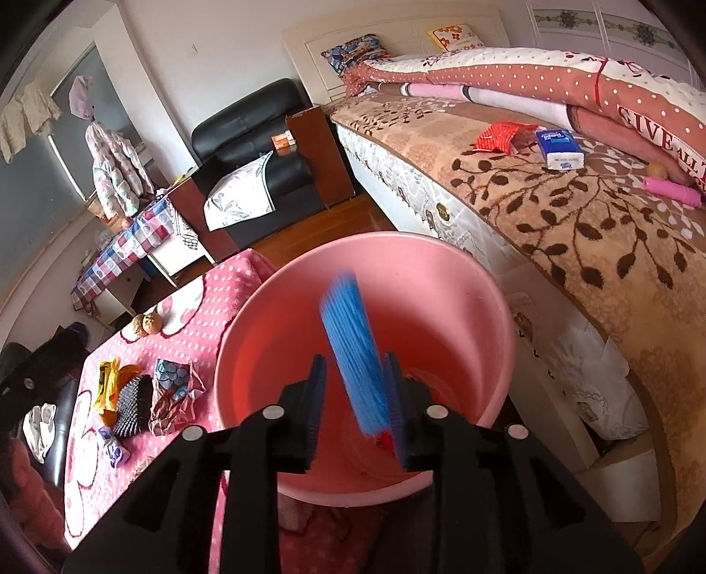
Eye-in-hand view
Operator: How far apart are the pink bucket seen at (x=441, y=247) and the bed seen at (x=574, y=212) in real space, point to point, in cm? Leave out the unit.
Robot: 16.0
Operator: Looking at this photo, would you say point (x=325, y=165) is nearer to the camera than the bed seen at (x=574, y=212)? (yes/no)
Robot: No
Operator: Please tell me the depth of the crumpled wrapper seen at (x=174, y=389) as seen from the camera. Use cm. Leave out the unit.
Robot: 21.2
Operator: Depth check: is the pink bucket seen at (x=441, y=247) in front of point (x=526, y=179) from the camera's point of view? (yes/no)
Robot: Yes
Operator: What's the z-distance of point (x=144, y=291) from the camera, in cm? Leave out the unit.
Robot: 173.6
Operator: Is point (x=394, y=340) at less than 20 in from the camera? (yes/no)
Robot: Yes
